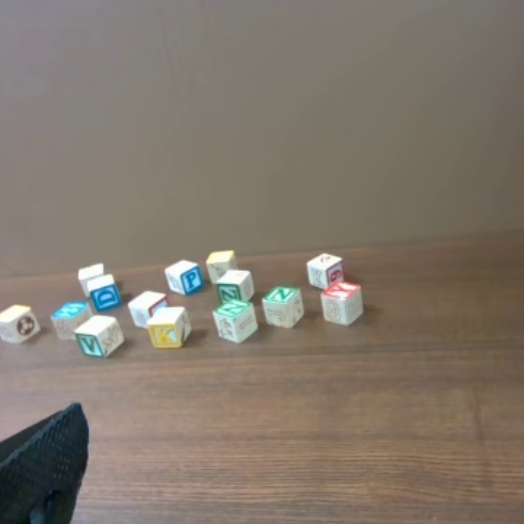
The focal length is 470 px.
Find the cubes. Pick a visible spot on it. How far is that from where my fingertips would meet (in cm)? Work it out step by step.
Where the fingertips would meet: pixel (314, 434), depth: about 9.5 cm
Cubes: pixel (169, 326), depth: about 46.3 cm
Forward = object depth - fingertip depth = 46.3 - 9.5 = 36.8 cm
Right of the fingertips: about -14.3 cm
Down from the fingertips: about 3.0 cm
Total distance = sqrt(forward^2 + right^2 + down^2) = sqrt(36.8^2 + (-14.3)^2 + 3.0^2) = 39.6 cm
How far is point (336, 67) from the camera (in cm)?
54.8
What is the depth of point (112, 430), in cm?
37.7
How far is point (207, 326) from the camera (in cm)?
50.2
